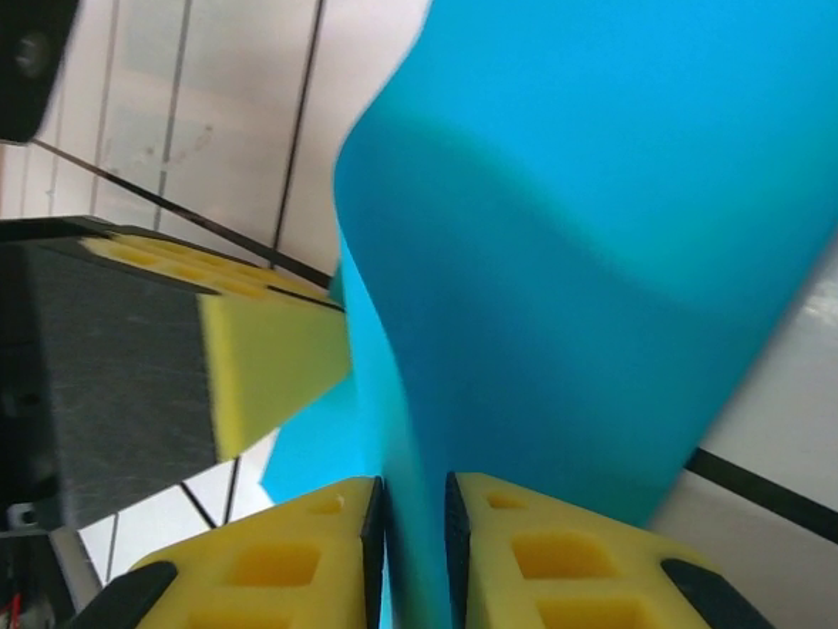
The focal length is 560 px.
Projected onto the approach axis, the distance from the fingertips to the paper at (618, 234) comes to 1.9 centimetres.
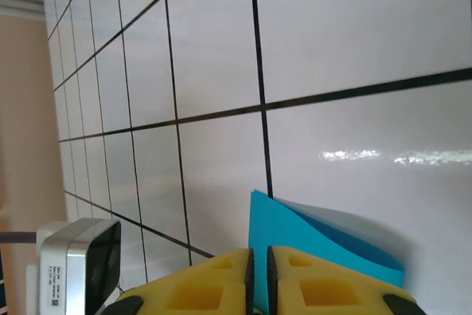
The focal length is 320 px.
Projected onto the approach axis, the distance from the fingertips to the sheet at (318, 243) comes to 4.5 centimetres.
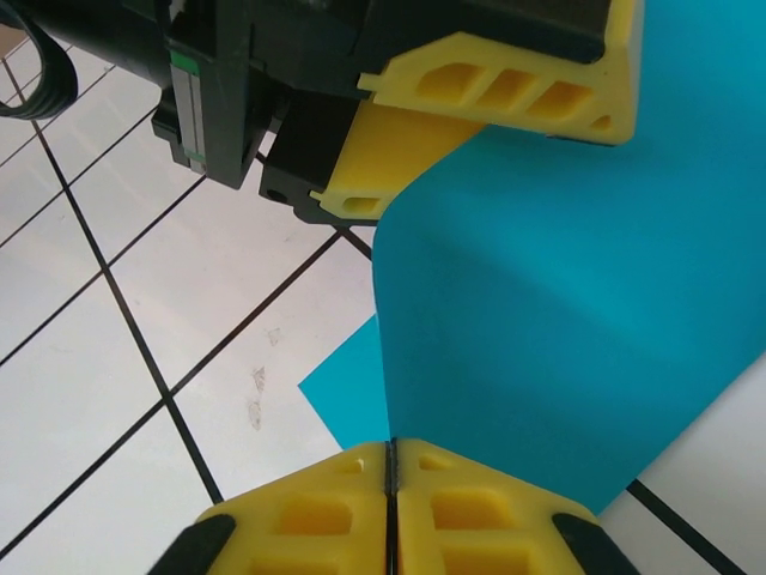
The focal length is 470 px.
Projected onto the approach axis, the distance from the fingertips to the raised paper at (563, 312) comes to 4.6 centimetres.
